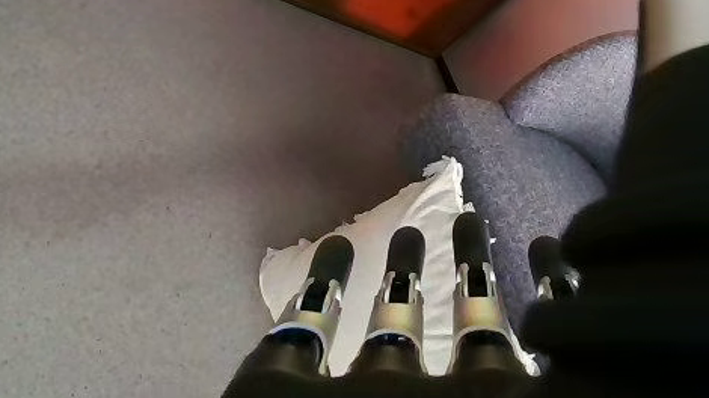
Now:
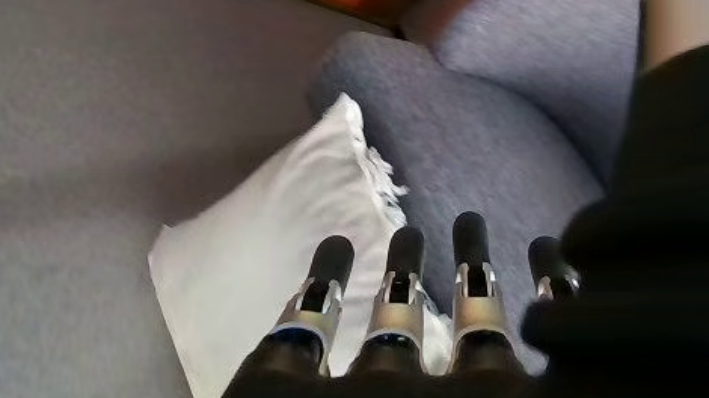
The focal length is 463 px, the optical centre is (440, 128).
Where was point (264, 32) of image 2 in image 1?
[334, 65]
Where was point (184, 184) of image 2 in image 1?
[280, 210]
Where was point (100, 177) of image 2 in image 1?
[218, 202]
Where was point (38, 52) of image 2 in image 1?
[164, 85]
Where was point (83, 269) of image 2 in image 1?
[210, 286]
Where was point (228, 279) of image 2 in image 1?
[351, 309]
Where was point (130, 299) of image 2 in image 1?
[246, 314]
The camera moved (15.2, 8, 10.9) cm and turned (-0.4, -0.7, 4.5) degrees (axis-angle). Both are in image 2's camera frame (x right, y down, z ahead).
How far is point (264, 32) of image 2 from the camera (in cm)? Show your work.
Match in image 1: (334, 65)
Lens distortion: small
Corrected for the turn = (334, 65) rotated by (0.4, 0.7, -4.5) degrees = (335, 70)
Disparity in x = 335 − 264 = 71 px
Pixels from centre = 335 − 440 = -105 px
Depth = (focal length × move right − pixels from centre × move ahead) ÷ disparity = (463 × 15.2 − (-105) × 10.9) ÷ 71 = (7037.6 − (-1144.5)) ÷ 71 = 8182.1 ÷ 71 = 115.2 cm
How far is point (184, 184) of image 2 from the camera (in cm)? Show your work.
Match in image 1: (280, 210)
Lens distortion: small
Corrected for the turn = (280, 210) rotated by (0.4, 0.7, -4.5) degrees = (293, 218)
Disparity in x = 293 − 184 = 109 px
Pixels from centre = 293 − 440 = -147 px
Depth = (focal length × move right − pixels from centre × move ahead) ÷ disparity = (463 × 15.2 − (-147) × 10.9) ÷ 109 = (7037.6 − (-1602.3)) ÷ 109 = 8639.9 ÷ 109 = 79.3 cm
